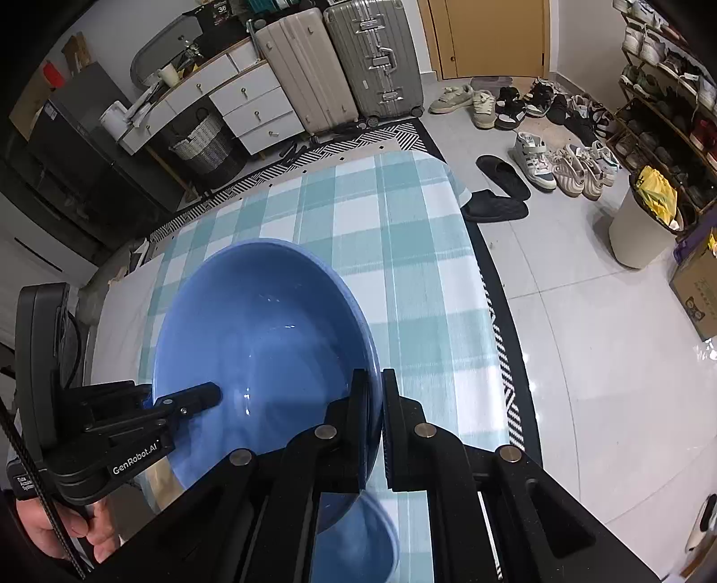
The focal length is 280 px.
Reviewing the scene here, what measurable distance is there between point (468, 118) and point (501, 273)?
3.094ft

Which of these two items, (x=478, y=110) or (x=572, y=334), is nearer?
(x=572, y=334)

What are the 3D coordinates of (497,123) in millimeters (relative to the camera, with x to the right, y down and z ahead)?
(620, -918, 1021)

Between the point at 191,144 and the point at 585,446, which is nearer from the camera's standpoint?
the point at 585,446

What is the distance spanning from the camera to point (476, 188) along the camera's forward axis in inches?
36.53

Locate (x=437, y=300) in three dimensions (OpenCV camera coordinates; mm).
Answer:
(83, -12, 342)

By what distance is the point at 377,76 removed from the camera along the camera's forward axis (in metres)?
0.946

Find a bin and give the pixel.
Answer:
(641, 228)

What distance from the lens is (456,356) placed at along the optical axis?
311 mm

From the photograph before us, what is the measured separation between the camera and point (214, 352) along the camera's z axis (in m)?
0.187

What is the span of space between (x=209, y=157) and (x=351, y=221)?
1409mm

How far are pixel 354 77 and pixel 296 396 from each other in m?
1.393

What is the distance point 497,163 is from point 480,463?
1.160 metres

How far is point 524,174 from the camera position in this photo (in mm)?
896

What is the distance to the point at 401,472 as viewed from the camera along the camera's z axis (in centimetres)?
6.6

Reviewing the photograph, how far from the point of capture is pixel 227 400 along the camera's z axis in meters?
0.187

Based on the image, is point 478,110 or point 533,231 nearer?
point 533,231

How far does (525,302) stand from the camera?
740mm
